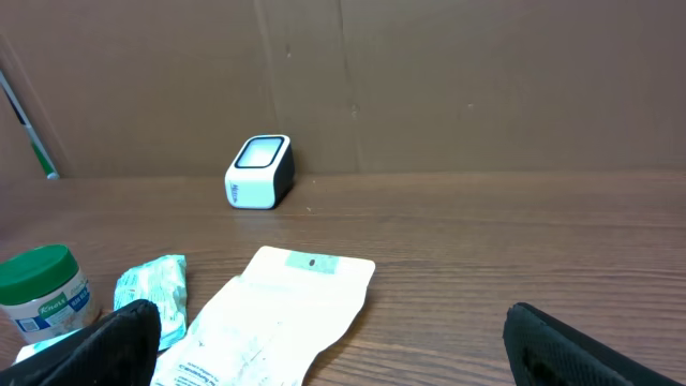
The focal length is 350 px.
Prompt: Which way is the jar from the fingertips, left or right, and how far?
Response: left by 27.8 centimetres

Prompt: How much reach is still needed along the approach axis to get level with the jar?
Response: 17.9 centimetres

